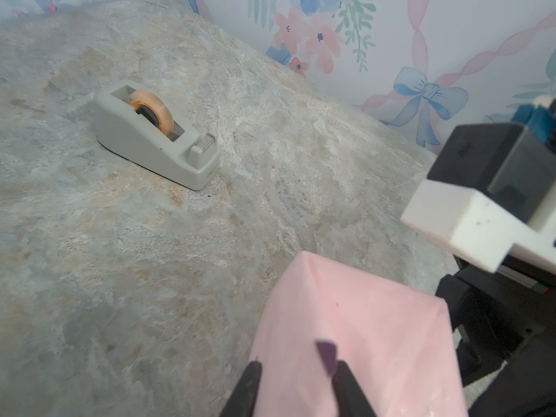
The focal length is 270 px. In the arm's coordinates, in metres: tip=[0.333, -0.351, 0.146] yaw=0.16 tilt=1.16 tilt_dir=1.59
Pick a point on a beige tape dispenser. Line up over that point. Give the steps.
Beige tape dispenser: at (154, 136)
Where the gripper would land: (238, 415)
Error right in the image ≈ -0.116 m
Error up in the image ≈ 0.206 m
Image right, in the arm's axes = (cos(yaw), sin(yaw)) = (cos(0.16), sin(0.16)) = (0.987, 0.159)
Image up, in the arm's axes = (-sin(yaw), cos(yaw)) = (-0.159, 0.987)
Move = error right × image right + error up × image up = -0.116 × (0.987, 0.159) + 0.206 × (-0.159, 0.987) = (-0.147, 0.185) m
Goal = tip + move = (0.333, -0.351) + (-0.147, 0.185) = (0.186, -0.166) m
Distance to move = √((-0.147)² + 0.185²) = 0.236 m
Lined up to begin with (within 0.02 m)? 0.236 ≥ 0.02, so no
